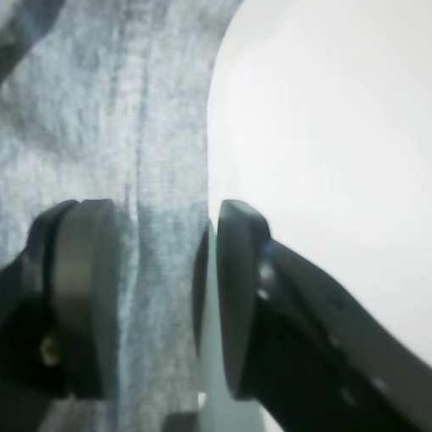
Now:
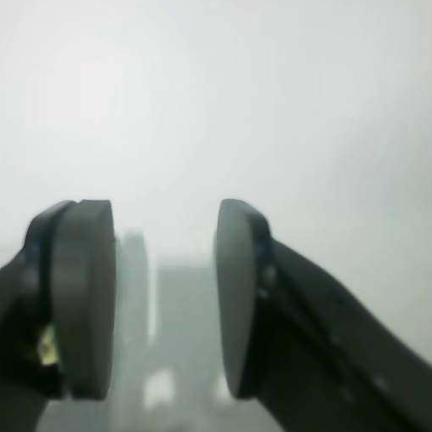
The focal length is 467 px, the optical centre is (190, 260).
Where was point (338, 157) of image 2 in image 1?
out of view
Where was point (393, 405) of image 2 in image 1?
on the gripper
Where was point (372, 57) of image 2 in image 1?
out of view
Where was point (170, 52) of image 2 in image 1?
out of view
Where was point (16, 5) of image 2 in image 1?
out of view
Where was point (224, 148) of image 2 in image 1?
out of view
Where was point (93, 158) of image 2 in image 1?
out of view
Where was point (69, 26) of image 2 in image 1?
out of view
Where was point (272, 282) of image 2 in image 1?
on the gripper
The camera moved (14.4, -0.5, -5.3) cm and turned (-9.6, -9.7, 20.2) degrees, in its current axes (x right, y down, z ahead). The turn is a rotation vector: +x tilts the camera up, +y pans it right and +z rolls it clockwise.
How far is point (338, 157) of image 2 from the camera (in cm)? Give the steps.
Same point in image 1: out of view, so can't triangulate
Depth by eye: about 19.0 cm
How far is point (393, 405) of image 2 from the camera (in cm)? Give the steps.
Same point in image 1: it moves with the camera, so can't triangulate
Depth by eye: about 5.5 cm
